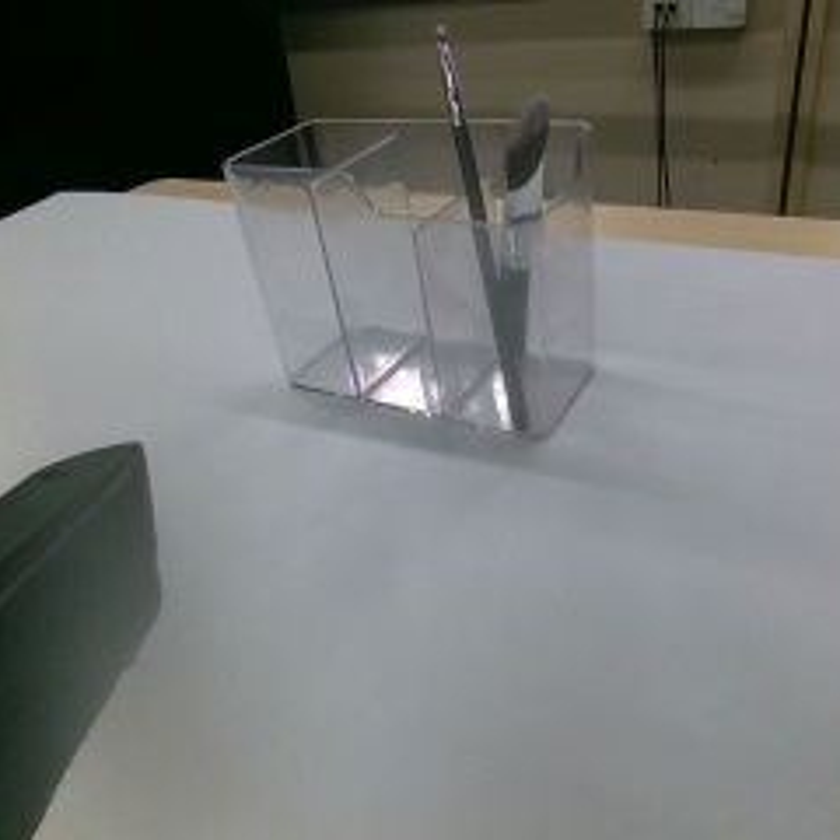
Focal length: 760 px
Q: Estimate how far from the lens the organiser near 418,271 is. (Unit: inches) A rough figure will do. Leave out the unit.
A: 10
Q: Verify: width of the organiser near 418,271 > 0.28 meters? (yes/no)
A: no
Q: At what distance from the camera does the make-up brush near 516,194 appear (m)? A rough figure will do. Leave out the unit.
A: 0.23
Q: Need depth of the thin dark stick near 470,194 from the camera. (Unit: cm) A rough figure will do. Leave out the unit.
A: 28
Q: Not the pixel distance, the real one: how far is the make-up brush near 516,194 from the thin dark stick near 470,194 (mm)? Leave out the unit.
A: 60
